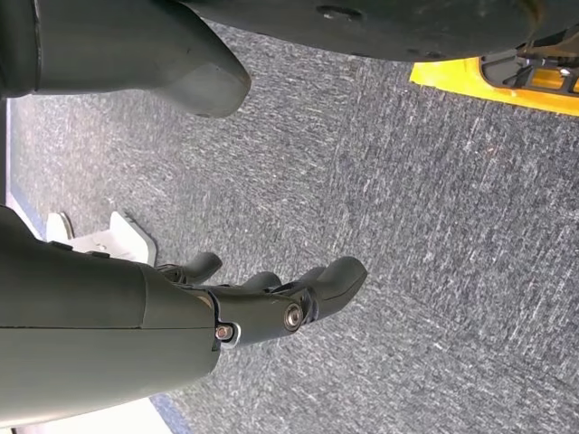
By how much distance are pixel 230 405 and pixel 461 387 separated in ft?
2.05

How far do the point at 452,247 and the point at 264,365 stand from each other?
52.5cm

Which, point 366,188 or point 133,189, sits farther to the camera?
point 133,189

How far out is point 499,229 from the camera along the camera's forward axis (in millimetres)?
558

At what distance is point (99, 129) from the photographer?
4.843ft

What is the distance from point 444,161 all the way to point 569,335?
0.908 ft

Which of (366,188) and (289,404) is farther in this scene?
(289,404)

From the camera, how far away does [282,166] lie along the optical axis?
82.6 cm

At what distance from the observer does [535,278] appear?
0.53 metres

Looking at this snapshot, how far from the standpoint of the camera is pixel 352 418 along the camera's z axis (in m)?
0.75

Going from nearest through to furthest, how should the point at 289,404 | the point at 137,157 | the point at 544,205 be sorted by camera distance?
the point at 544,205, the point at 289,404, the point at 137,157

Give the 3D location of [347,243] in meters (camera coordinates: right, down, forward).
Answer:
(0.106, 0.049, 0.728)

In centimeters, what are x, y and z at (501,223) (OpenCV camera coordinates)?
(28.9, 1.0, 55.6)

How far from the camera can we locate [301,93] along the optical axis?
782 millimetres

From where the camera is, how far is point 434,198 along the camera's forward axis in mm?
616

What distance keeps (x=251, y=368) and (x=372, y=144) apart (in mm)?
602

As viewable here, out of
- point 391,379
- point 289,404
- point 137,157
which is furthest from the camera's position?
point 137,157

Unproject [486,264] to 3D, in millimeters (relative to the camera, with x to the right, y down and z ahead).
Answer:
(277, 68, 572)

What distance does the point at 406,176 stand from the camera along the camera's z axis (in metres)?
0.65

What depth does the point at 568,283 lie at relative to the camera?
510 millimetres

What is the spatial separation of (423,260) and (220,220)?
0.53 m

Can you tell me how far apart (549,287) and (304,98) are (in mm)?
513
